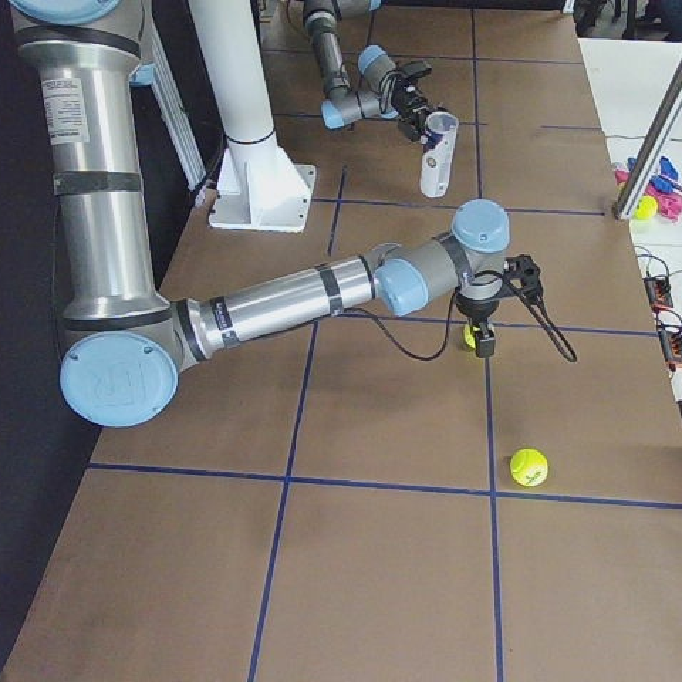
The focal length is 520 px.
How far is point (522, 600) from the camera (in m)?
0.900
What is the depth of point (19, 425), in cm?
96.4
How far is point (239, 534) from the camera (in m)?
0.964
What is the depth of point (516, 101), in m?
1.777
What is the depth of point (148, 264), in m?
0.615
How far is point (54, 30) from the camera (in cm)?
51.0
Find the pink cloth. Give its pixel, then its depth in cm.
(672, 205), 160.2 cm
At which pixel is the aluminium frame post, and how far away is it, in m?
(648, 159), 1.282 m
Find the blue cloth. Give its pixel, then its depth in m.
(668, 171), 1.700 m
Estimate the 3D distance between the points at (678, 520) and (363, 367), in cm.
68.2
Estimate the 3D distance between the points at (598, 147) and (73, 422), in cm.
162.1
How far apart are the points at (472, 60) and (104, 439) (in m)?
1.746
